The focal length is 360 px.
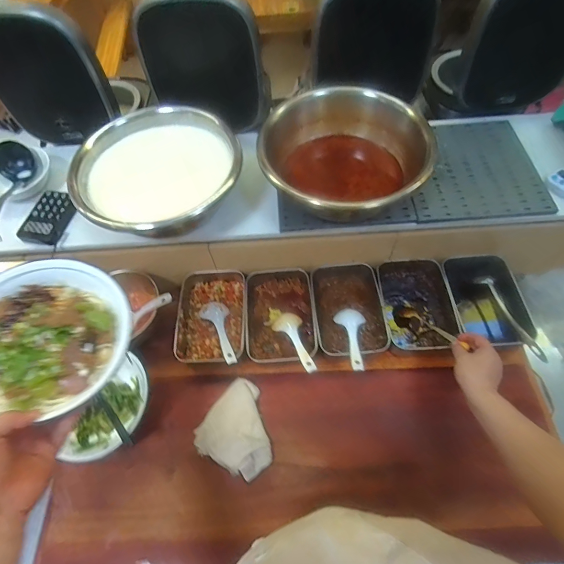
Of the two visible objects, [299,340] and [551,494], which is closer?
[551,494]

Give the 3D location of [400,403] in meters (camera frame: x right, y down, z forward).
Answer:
(0.241, 0.247, 0.729)

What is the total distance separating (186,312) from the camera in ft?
2.786

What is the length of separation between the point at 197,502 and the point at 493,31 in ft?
3.615

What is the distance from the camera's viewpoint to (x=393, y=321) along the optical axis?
2.720 feet

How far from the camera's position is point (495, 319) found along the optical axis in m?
0.849

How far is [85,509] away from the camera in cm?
67.3

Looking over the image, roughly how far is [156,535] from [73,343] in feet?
1.400

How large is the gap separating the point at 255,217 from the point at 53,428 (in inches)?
20.57

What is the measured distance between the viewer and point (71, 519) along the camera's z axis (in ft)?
2.189

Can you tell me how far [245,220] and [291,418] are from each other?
17.08 inches

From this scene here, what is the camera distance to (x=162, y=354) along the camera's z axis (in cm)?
81.3

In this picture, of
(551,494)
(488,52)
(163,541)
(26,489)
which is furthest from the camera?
(488,52)

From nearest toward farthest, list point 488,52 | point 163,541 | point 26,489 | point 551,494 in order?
point 26,489 → point 551,494 → point 163,541 → point 488,52

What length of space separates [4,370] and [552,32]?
108.8 centimetres

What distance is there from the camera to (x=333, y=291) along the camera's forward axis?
0.868 m

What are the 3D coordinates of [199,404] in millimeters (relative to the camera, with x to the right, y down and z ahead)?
(-178, 264, 771)

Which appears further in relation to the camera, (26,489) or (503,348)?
(503,348)

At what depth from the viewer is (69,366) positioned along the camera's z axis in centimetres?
46.1

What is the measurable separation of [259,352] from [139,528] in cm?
39.0

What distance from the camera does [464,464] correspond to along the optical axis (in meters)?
0.670

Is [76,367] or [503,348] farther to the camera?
[503,348]

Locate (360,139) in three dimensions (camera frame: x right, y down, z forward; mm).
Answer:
(171, -311, 781)
